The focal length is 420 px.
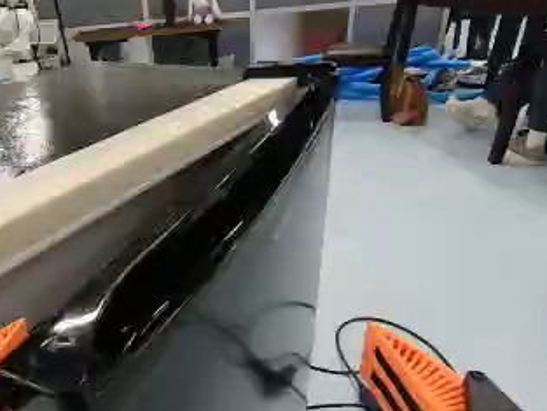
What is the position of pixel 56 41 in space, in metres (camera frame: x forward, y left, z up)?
(2.959, 1.600, 1.221)

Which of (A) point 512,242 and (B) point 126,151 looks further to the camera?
(A) point 512,242

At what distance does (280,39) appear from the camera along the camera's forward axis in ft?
12.065

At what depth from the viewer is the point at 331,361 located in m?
1.119

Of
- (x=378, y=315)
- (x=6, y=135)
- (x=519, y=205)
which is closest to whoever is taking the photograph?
(x=6, y=135)

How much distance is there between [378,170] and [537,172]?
0.725 m

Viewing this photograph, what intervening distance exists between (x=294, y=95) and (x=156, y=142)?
0.225 m

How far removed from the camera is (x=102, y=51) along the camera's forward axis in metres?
3.259

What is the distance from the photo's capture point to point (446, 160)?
8.005ft

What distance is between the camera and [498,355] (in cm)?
119.4

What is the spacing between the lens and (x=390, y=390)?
0.526 feet

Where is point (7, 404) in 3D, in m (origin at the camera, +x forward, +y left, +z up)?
(0.137, 0.100, -0.075)

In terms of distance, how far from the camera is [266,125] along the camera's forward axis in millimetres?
422

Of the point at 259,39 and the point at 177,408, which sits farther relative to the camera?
the point at 259,39

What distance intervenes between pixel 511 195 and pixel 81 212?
7.065ft

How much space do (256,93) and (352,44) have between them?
3.608 metres

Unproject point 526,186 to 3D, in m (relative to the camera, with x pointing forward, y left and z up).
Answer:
(2.144, -1.131, 0.075)

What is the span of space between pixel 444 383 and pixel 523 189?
7.322ft

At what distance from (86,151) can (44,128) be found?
81 millimetres

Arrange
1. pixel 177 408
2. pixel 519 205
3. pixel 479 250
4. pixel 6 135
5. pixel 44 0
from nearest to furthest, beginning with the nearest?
pixel 177 408 → pixel 6 135 → pixel 479 250 → pixel 519 205 → pixel 44 0

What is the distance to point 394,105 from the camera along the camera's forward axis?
2.991m

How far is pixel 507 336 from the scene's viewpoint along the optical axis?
4.143ft

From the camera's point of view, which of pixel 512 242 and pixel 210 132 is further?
pixel 512 242
